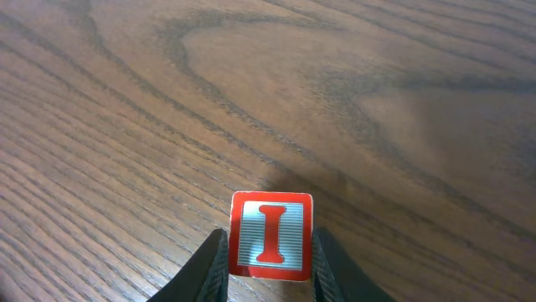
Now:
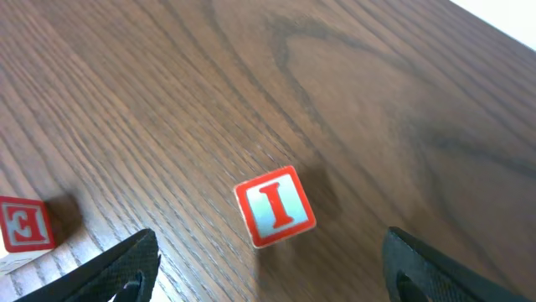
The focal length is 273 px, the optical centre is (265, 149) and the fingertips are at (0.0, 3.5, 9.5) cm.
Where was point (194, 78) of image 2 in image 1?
[97, 113]
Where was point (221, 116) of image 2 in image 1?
[133, 142]
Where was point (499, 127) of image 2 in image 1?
[428, 50]
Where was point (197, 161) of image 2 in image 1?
[118, 199]
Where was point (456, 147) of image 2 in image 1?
[388, 86]
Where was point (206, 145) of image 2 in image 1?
[124, 178]
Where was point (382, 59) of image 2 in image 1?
[285, 24]
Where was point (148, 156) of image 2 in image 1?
[66, 211]
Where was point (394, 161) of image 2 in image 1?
[327, 124]
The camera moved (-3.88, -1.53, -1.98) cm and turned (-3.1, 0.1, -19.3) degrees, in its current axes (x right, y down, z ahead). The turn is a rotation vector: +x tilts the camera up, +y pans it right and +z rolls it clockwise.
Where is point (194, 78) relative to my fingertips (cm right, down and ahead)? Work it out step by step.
Same point in image 1: (97, 113)
Lens distortion: small
With the camera's turn undone = (97, 113) rotated by (3.1, -0.1, 19.3) degrees = (118, 43)
Shift in x = 118 − 194 = -76 px
Pixels from centre = 118 − 265 = -147 px
Depth = (focal length × move right − pixels from centre × move ahead) / shift = (273 × (-3.88) − (-147) × (-1.98)) / (-76) = (-1059.24 − 291.06) / (-76) = -1350.3 / (-76) = 17.8 cm
Right of the camera = (x − centre x) × depth / focal length = (194 − 265) × 17.8 / 273 = -4.6 cm
Down from the camera = (y − centre y) × depth / focal length = (78 − 149) × 17.8 / 273 = -4.6 cm
From the fingertips = (right, down, depth) − fingertips = (-4.6, -4.6, 17.8) − (0.0, 3.5, 9.5) = (-4.6, -8.1, 8.3) cm
Between the fingers? no
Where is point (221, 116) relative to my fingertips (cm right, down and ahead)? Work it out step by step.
Same point in image 1: (133, 142)
Lens distortion: small
With the camera's turn undone = (133, 142) rotated by (3.1, -0.1, 19.3) degrees = (144, 84)
Shift in x = 144 − 221 = -77 px
Pixels from centre = 144 − 265 = -121 px
Depth = (focal length × move right − pixels from centre × move ahead) / shift = (273 × (-3.88) − (-121) × (-1.98)) / (-77) = (-1059.24 − 239.58) / (-77) = -1298.82 / (-77) = 16.9 cm
Right of the camera = (x − centre x) × depth / focal length = (221 − 265) × 16.9 / 273 = -2.7 cm
Down from the camera = (y − centre y) × depth / focal length = (116 − 149) × 16.9 / 273 = -2.0 cm
From the fingertips = (right, down, depth) − fingertips = (-2.7, -2.0, 16.9) − (0.0, 3.5, 9.5) = (-2.7, -5.5, 7.4) cm
Between the fingers? no
